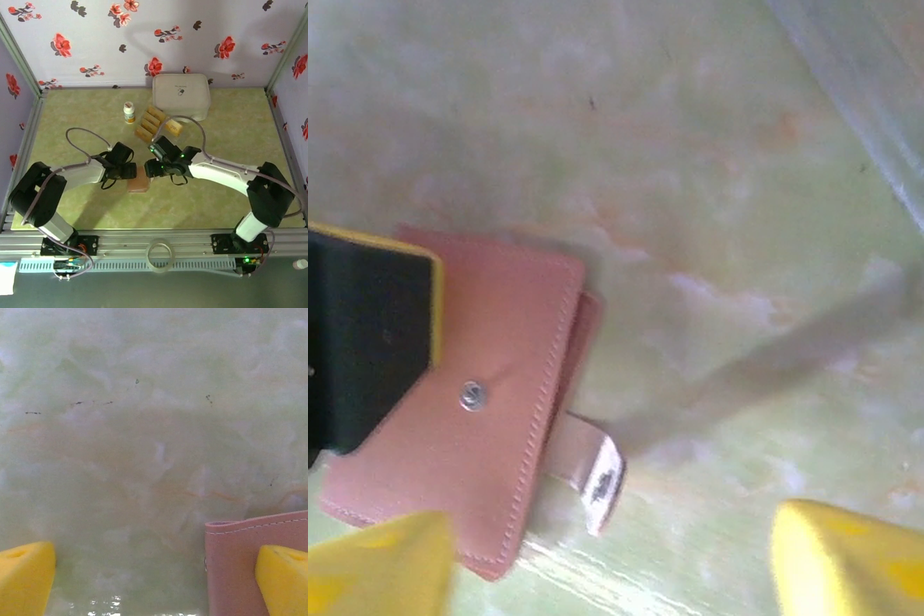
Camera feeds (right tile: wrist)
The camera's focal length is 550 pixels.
Query: Which direction, left or right, aligns the end effector with the card holder located at 487,399?
[A] right
[B] left
Result: [B]
Query: What forward advance puts the fingertips level with the card holder located at 487,399?
[A] 0.14 m
[B] 0.06 m
[C] 0.09 m
[D] 0.04 m
Result: [C]
